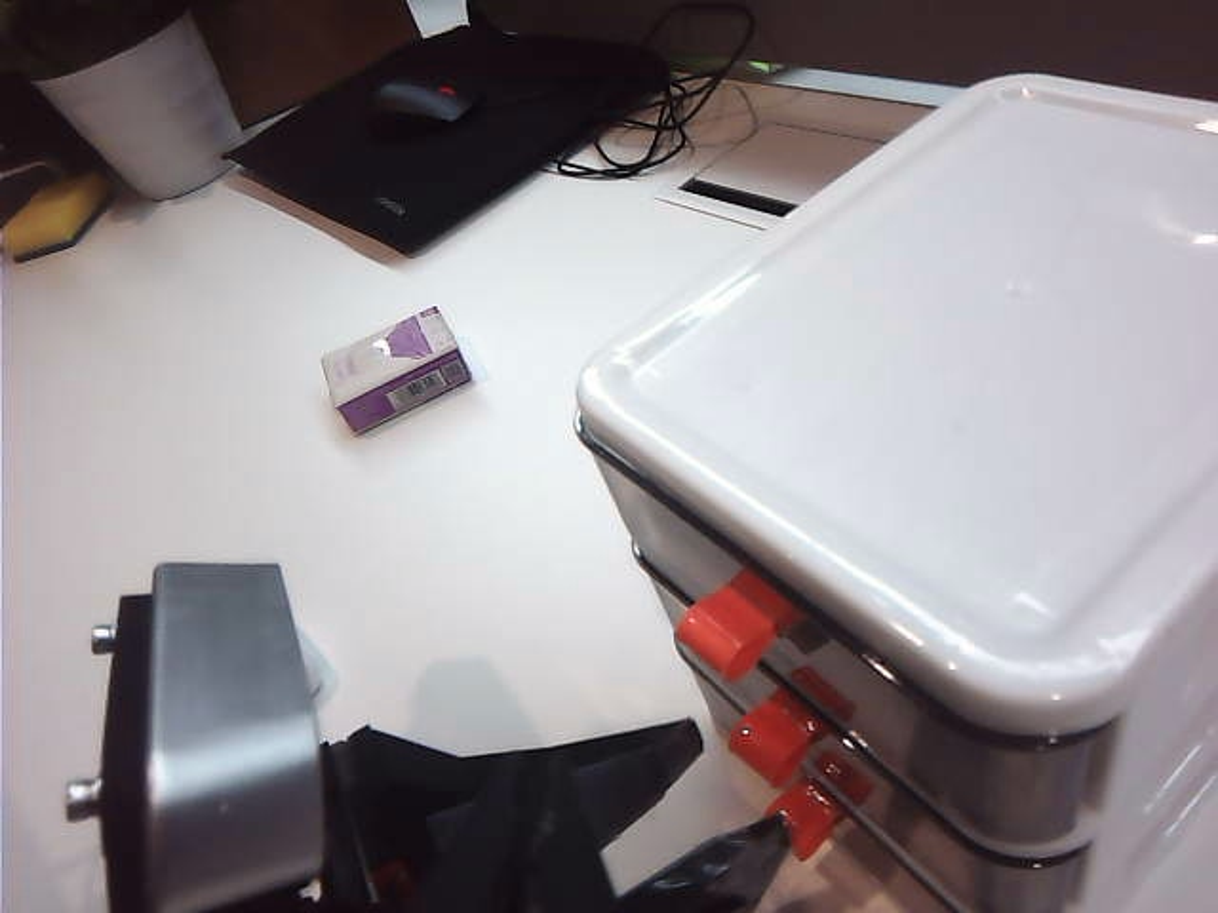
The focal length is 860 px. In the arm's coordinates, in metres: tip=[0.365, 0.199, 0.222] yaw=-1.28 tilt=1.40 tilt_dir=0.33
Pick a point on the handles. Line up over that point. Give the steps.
Handles: at (779, 731)
Going straight down, the gripper lands: below the picture
Offset right in the picture ~ 0.022 m
Offset up in the picture ~ 0.070 m
Picture right, in the arm's axes = (cos(yaw), sin(yaw)) = (cos(-1.28), sin(-1.28)) = (0.287, -0.958)
Picture up, in the arm's axes = (-sin(yaw), cos(yaw)) = (0.958, 0.287)
Move = offset right * picture right + offset up * picture up = 0.022 * (0.287, -0.958) + 0.070 * (0.958, 0.287) = (0.073, -0.001) m
Goal = tip + move = (0.365, 0.199) + (0.073, -0.001) = (0.438, 0.198) m
Distance to move = sqrt(0.073**2 + (-0.001)**2) = 0.073 m
Already lined up (within 0.02 m)? 0.073 >= 0.02, so no
